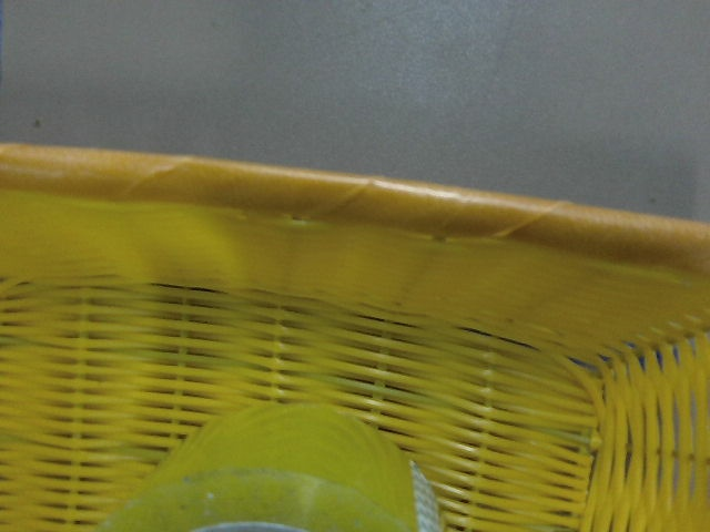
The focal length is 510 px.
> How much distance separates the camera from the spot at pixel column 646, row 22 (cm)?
approx. 18.5 cm
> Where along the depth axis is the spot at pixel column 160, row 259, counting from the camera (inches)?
approx. 6.2 in
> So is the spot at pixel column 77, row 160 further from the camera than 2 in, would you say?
yes
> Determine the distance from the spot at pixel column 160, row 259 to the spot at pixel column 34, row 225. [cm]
approx. 3.4 cm
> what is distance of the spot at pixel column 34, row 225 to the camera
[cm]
approx. 14.0 cm
